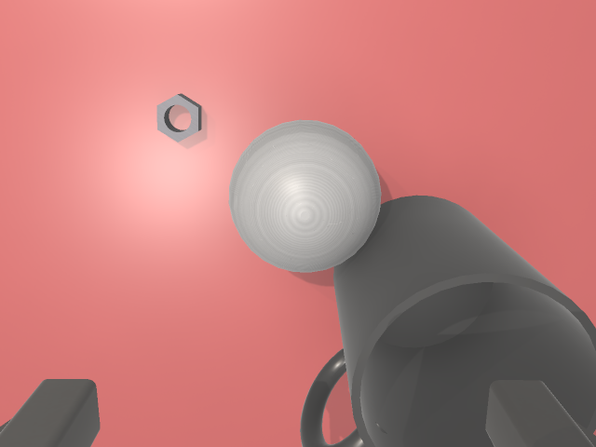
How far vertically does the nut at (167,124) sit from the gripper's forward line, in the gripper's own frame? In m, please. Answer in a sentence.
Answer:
The gripper's vertical error to the nut at (167,124), expressed in its own frame, is 0.03 m up.
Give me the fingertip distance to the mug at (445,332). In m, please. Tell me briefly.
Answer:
The mug at (445,332) sits 0.22 m from the gripper's fingertips.
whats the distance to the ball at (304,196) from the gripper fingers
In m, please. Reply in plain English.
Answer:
Straight-line range from the fingertips to the ball at (304,196): 0.13 m.
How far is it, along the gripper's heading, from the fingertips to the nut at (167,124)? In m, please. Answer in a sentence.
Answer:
The approach-axis offset between the TCP and the nut at (167,124) is 0.18 m.
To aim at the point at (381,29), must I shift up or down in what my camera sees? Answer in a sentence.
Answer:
As shown by the wrist cam, the gripper reaches the point at (381,29) in aim by moving up.
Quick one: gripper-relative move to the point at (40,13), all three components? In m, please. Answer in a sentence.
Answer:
The gripper-frame move from the fingertips to the point at (40,13) is 0.12 m to the left, 0.08 m up and 0.19 m forward.
